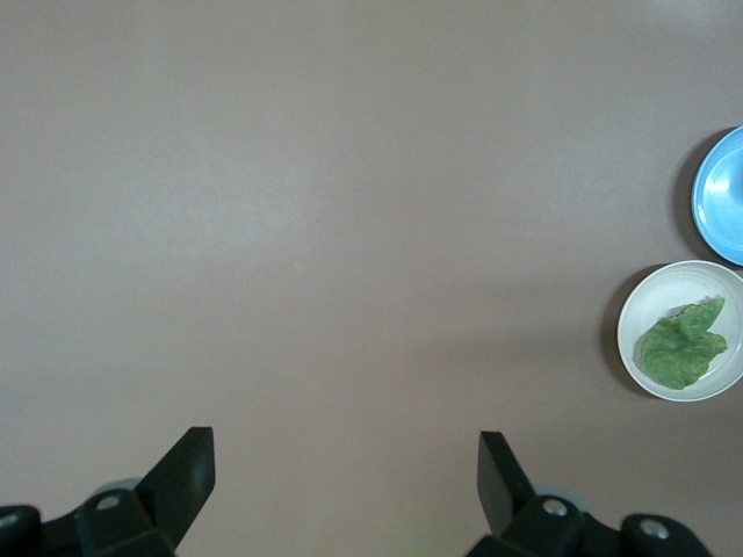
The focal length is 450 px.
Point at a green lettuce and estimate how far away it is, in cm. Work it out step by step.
Pixel: (679, 348)
Opposite edges: (651, 377), (722, 306)
Size in the image = √((722 − 651)² + (377 − 306)²) = 100 px
Real size ≈ 13.8 cm
Depth = focal length × real size ÷ size in the image = 450 × 13.8 ÷ 100 = 62.1 cm
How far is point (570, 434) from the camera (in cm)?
65.6
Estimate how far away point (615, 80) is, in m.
0.609
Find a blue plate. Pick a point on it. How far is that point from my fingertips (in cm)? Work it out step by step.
Where the fingertips would meet: at (346, 453), depth ≈ 16.4 cm
Blue plate: at (718, 185), depth ≈ 61.2 cm
Ahead = object depth − fingertip depth = 61.2 − 16.4 = 44.8 cm
Right of the fingertips ≈ 48.1 cm
Down from the fingertips ≈ -19.7 cm
Total distance = √(ahead² + right² + down²) = √(44.8² + 48.1² + (-19.7)²) = 68.6 cm
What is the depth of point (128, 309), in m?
0.641
